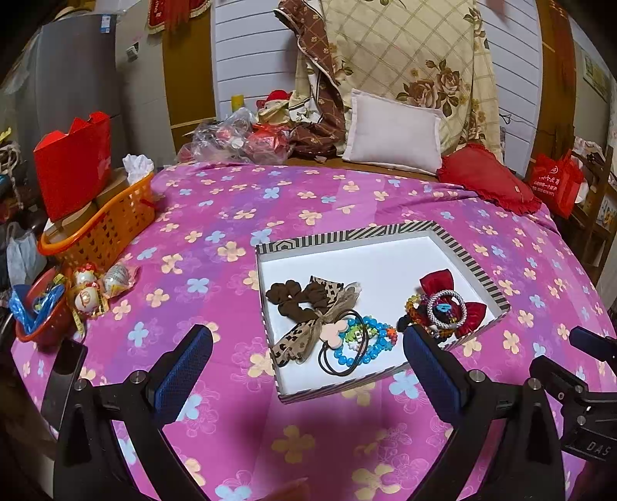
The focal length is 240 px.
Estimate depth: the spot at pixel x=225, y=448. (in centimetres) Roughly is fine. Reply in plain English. The spot at pixel x=225, y=448 is at a depth of 17 cm.
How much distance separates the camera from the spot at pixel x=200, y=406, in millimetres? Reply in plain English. In camera coordinates, the spot at pixel x=200, y=406 has a depth of 201 mm.
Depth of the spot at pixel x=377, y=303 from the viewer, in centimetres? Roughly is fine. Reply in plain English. Measured from the camera, the spot at pixel x=377, y=303 is 31 cm away.
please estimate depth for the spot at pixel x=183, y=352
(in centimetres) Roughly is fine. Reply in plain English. The z-distance from the camera to the spot at pixel x=183, y=352 is 8 cm.
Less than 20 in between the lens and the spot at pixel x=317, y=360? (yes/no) yes
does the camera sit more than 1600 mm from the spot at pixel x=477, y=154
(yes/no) no
